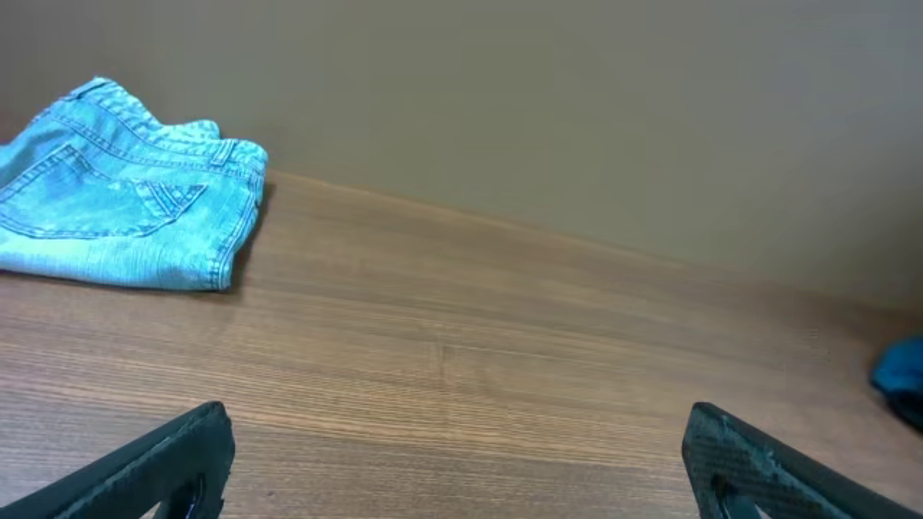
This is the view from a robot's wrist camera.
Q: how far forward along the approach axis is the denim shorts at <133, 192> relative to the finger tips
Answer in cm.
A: About 33.0 centimeters, forward only.
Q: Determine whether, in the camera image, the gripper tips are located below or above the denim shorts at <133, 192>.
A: The gripper tips appear below the denim shorts at <133, 192> in the camera image.
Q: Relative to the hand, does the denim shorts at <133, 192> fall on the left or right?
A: Easy: left.
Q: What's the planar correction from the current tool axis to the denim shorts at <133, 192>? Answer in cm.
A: The alignment correction needed for the denim shorts at <133, 192> in the gripper's own frame is 29.6 centimeters to the left and 5.6 centimeters down.
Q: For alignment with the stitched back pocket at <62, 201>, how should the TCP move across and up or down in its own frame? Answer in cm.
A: It's 32.0 centimeters to the left and 4.8 centimeters down in the gripper's frame.
